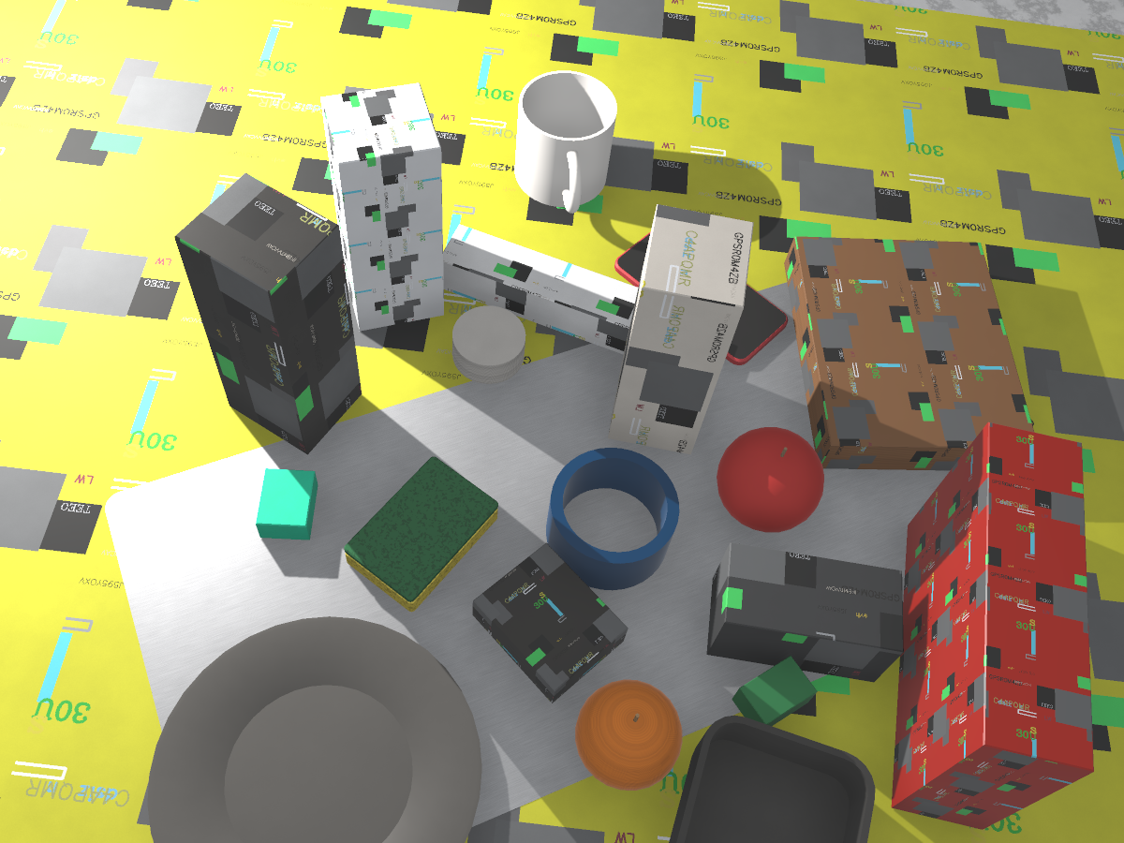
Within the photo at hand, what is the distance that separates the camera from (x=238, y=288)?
70.9cm

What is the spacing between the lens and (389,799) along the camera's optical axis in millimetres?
731

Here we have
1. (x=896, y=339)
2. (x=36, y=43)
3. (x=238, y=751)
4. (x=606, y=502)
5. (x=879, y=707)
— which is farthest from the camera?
(x=36, y=43)

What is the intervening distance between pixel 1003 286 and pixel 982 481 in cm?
34.9

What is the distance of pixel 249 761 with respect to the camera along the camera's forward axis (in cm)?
73.6

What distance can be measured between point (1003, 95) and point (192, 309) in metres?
0.82

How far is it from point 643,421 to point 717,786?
0.27m

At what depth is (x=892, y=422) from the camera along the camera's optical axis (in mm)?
875

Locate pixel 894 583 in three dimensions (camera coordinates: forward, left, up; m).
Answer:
(0.774, -0.229, -0.112)

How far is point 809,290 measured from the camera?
93.7 centimetres

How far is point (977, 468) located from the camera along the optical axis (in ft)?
2.42

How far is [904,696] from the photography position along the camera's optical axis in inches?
30.84

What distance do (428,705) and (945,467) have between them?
0.45 metres

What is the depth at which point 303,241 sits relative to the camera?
71.2 centimetres

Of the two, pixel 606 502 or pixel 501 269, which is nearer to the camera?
pixel 606 502

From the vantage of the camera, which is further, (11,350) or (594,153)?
(594,153)

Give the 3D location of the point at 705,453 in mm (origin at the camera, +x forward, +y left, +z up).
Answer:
(891, -114, -26)
